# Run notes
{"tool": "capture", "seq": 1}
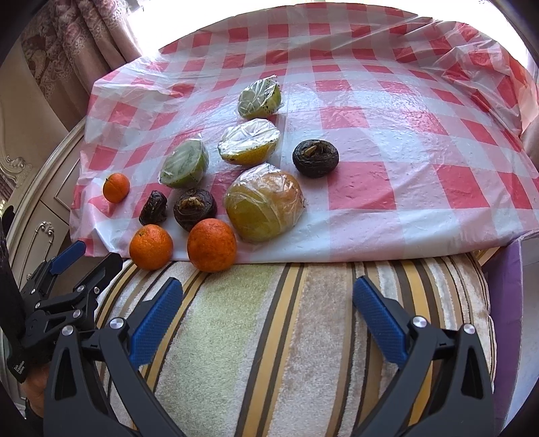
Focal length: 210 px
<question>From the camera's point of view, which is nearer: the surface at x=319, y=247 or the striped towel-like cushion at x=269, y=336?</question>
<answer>Pretty sure it's the striped towel-like cushion at x=269, y=336.</answer>
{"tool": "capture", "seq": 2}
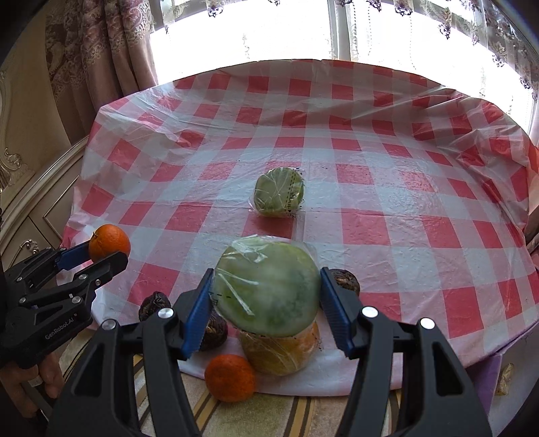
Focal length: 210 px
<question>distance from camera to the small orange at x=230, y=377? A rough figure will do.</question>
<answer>Looks like 108 mm.</answer>
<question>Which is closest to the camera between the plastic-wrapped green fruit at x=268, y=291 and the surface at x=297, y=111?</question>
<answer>Should be the plastic-wrapped green fruit at x=268, y=291.</answer>
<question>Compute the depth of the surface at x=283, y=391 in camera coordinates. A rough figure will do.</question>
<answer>The camera is 118 mm from the surface at x=283, y=391.</answer>
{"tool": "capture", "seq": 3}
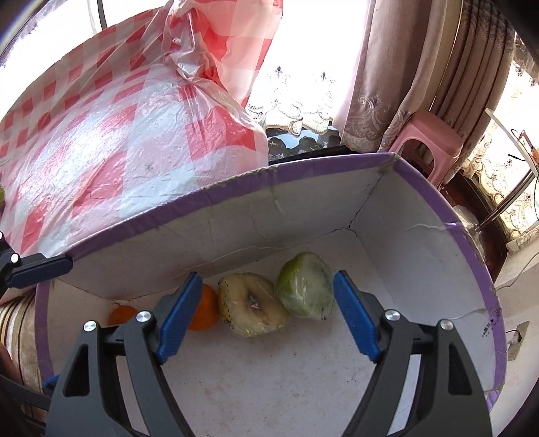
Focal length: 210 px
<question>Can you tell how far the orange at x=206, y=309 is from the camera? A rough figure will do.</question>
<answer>Around 152 mm.</answer>
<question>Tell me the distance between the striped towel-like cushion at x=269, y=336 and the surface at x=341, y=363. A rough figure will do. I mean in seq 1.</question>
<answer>roughly 40 mm</answer>
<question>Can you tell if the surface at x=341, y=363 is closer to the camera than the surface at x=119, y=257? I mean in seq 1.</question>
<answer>Yep.</answer>
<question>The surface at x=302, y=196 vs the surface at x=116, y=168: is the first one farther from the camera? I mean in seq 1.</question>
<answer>Nope.</answer>
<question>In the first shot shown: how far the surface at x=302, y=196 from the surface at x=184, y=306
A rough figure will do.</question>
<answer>That's roughly 118 mm.</answer>
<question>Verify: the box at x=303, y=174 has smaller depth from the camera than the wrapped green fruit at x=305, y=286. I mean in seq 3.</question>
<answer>Yep.</answer>
